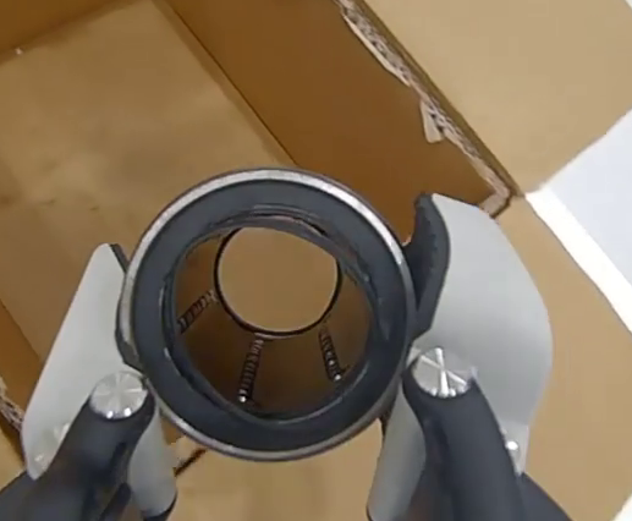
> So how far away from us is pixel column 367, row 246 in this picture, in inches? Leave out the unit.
3.8
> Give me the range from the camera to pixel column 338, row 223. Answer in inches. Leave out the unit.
3.9
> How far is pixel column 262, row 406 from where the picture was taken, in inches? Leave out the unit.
4.0
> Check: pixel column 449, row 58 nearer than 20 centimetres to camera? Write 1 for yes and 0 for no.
0
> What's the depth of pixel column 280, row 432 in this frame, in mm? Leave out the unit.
96
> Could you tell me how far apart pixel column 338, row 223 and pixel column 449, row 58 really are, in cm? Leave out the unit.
21.5
